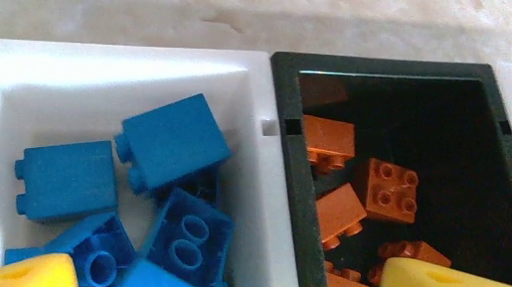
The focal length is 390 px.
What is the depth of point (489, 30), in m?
0.320
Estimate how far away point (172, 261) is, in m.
0.154
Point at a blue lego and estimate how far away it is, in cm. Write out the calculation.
Pixel: (69, 178)
Edges: (25, 186), (115, 176)
Size in pixels = √((115 - 25)² + (186 - 176)²) = 91 px
Physical size ≈ 3.8 cm
Distance = focal length × physical size / size in pixels = 390 × 3.8 / 91 = 16.3 cm
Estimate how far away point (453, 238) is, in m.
0.207
